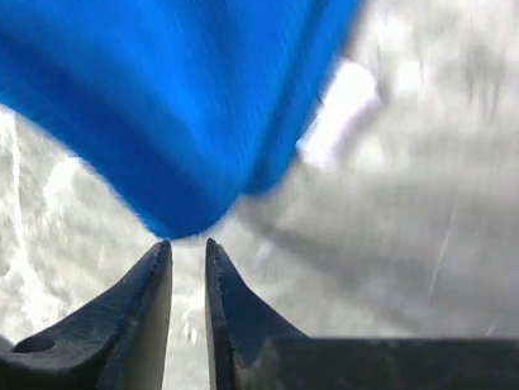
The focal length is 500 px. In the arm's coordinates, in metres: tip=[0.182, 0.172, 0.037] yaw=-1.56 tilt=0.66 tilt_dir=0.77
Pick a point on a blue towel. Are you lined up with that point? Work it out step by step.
Blue towel: pixel (165, 29)
Where the gripper would land if lowered straight down: (208, 235)
Error right in the picture ≈ -0.013 m
Error up in the picture ≈ 0.062 m
Picture right, in the arm's axes = (cos(yaw), sin(yaw)) = (cos(-1.56), sin(-1.56)) = (0.011, -1.000)
Picture up, in the arm's axes = (-sin(yaw), cos(yaw)) = (1.000, 0.011)
Move = error right × picture right + error up × picture up = -0.013 × (0.011, -1.000) + 0.062 × (1.000, 0.011) = (0.062, 0.014) m
Goal = tip + move = (0.182, 0.172) + (0.062, 0.014) = (0.244, 0.186) m
Distance to move = √(0.062² + 0.014²) = 0.064 m
Lined up (within 0.02 m)? 0.064 ≥ 0.02, so no
